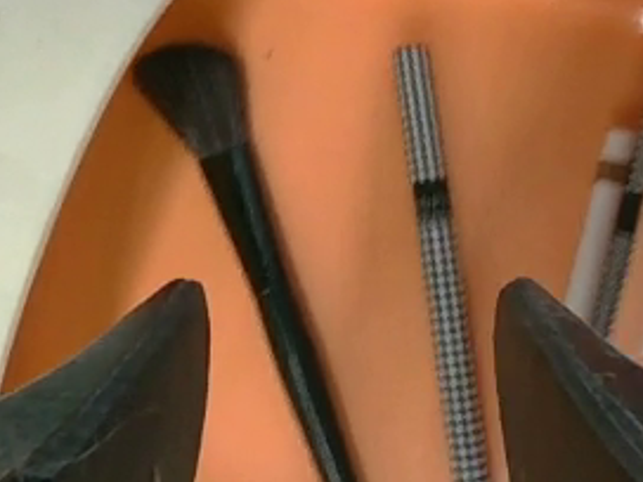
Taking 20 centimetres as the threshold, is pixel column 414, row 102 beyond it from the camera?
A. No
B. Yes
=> B
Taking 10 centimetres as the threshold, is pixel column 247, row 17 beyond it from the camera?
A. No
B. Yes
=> B
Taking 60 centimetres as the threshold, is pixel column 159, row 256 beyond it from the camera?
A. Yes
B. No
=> B
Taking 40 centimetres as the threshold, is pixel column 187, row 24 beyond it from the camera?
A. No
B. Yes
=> A
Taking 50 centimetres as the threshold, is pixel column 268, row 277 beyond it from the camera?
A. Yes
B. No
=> B
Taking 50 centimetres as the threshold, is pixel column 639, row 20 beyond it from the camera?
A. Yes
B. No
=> B
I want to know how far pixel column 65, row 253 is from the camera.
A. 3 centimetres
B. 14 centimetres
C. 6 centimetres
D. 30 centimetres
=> D
